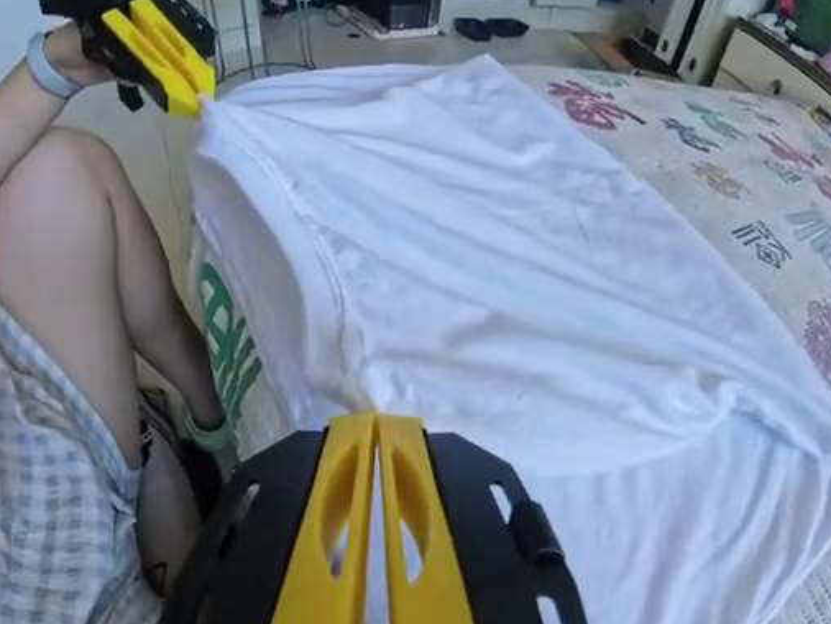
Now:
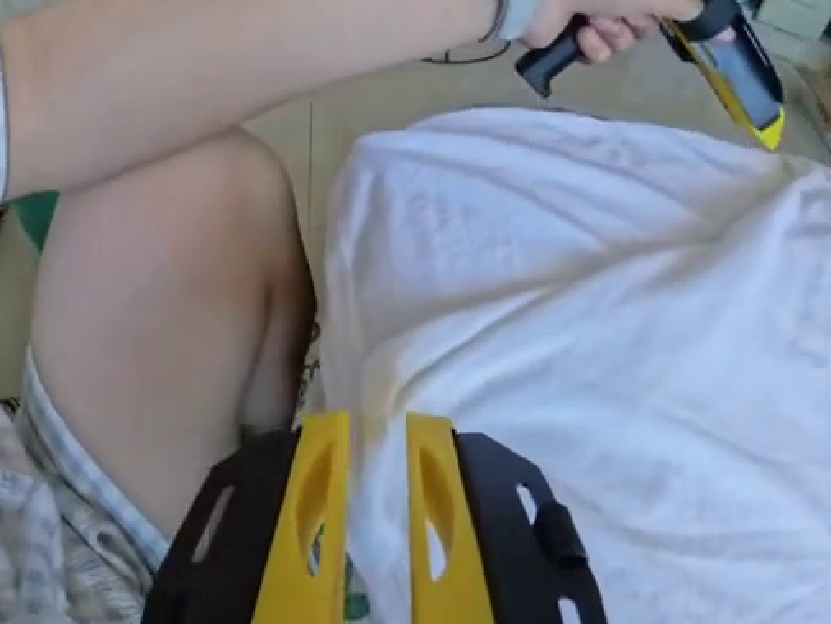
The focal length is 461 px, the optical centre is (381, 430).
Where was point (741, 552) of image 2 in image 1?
[419, 216]
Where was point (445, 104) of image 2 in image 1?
hidden
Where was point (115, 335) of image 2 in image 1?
[64, 258]
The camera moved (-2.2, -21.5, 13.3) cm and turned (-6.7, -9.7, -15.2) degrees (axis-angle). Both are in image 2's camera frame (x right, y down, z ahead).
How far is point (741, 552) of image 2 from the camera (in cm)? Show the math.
Same point in image 1: (419, 216)
Lens distortion: too large to triangulate
Depth by eye ≈ 14.6 cm
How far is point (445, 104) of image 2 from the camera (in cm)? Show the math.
Same point in image 1: hidden, so can't triangulate
Depth by eye ≈ 89.6 cm
